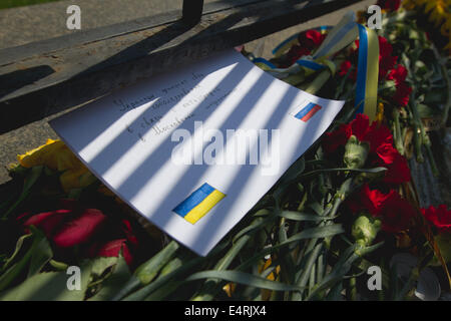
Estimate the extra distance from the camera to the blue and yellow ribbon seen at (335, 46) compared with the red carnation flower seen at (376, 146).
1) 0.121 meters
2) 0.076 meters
1
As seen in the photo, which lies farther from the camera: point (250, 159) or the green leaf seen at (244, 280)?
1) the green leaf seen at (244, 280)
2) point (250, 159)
2
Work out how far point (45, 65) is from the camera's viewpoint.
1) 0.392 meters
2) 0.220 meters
1
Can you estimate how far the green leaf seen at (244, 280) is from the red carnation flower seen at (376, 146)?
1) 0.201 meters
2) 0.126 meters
1
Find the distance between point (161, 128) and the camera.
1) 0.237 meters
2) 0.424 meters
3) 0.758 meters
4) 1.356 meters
2
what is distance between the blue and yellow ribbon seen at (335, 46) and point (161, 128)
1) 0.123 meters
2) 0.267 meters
2
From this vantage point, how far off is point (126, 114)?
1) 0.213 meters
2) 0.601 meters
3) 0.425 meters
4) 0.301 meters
3
